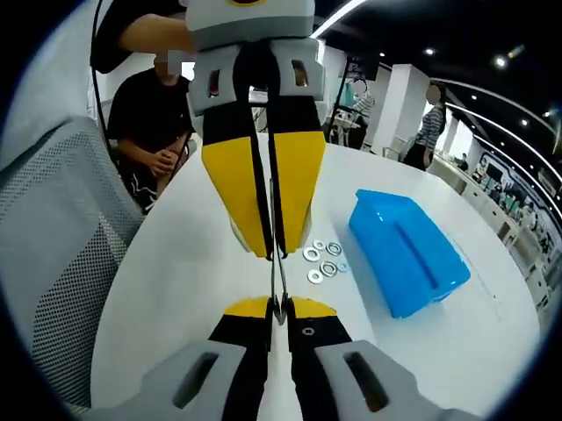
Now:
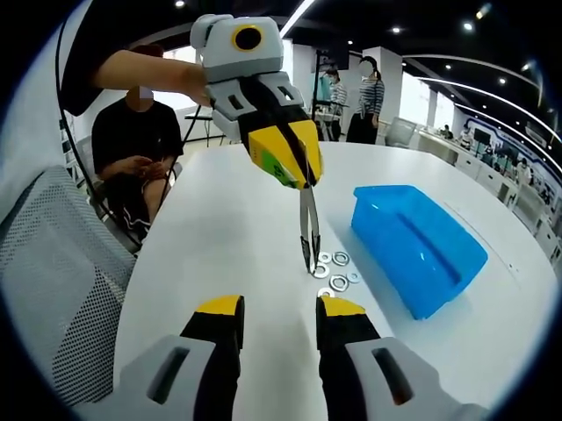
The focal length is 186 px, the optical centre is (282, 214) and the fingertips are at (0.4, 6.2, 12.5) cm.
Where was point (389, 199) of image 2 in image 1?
[387, 206]
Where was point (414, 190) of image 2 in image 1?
[412, 203]
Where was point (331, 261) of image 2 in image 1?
[324, 249]
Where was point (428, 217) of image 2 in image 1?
[421, 229]
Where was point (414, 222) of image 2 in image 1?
[407, 231]
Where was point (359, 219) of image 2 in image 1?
[357, 218]
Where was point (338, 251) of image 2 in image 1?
[332, 242]
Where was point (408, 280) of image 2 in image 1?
[392, 279]
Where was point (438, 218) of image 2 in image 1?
[430, 233]
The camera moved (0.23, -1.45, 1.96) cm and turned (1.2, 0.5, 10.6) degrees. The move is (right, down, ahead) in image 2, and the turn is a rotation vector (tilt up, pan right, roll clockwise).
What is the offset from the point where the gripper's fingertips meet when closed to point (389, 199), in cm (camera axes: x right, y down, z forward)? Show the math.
In image 1: (387, 206)
Lens distortion: too large to triangulate
Estimated depth ≈ 23.1 cm
Right of the camera ≈ 15.2 cm
Down from the camera ≈ -2.1 cm
Offset = (right, down, depth) - fingertips = (15.2, -2.1, 23.1) - (0.4, 6.2, 12.5) = (14.8, -8.3, 10.6) cm
Between the fingers? no
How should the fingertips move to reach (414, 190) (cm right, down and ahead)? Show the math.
In image 1: (412, 203)
Lens distortion: too large to triangulate
Estimated depth ≈ 22.5 cm
Right of the camera ≈ 19.9 cm
Down from the camera ≈ -3.5 cm
Offset = (right, down, depth) - fingertips = (19.9, -3.5, 22.5) - (0.4, 6.2, 12.5) = (19.5, -9.7, 10.0) cm
Between the fingers? no
